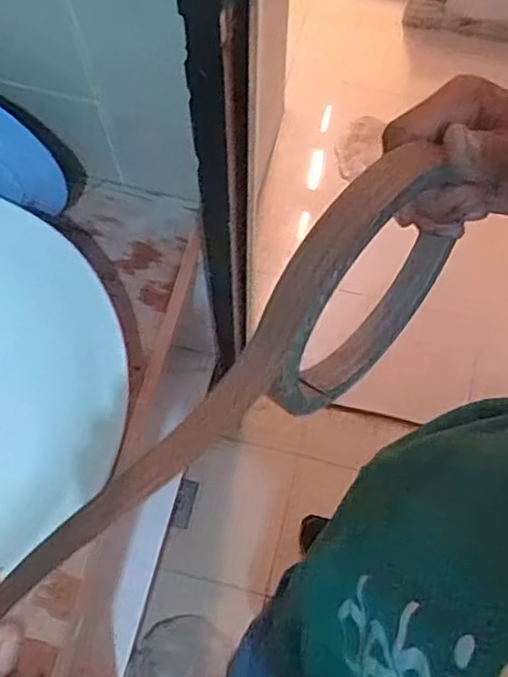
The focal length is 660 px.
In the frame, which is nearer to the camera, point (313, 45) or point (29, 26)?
point (29, 26)

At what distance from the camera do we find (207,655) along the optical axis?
50.68 inches

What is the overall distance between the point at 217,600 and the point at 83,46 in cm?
107.2

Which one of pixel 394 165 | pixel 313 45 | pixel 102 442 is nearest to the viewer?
pixel 394 165

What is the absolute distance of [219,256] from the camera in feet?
3.319

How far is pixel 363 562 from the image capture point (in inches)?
15.57

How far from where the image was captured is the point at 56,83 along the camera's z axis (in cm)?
66.9

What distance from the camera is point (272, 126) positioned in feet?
5.283

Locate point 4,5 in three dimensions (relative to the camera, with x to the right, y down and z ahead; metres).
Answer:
(-0.214, -0.286, 0.586)

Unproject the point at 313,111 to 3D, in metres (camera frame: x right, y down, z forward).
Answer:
(0.148, -0.552, 1.627)

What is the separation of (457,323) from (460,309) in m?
0.030

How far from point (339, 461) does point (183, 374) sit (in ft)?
1.295

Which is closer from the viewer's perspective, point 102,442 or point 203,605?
point 102,442

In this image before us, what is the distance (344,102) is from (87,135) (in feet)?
3.507

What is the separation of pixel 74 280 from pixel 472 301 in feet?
2.732

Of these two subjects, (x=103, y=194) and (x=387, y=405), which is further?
(x=387, y=405)

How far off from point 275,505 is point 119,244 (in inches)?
30.65

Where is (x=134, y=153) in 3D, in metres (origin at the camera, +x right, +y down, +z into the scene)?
(-0.130, -0.203, 0.738)

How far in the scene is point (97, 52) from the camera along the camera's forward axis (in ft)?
2.015

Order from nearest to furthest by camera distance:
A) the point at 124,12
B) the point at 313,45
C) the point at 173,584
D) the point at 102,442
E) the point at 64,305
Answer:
the point at 124,12 < the point at 102,442 < the point at 64,305 < the point at 173,584 < the point at 313,45

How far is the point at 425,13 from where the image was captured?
1.683m

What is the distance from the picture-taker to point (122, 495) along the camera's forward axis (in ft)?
1.010

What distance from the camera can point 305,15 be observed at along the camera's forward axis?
165.8 cm
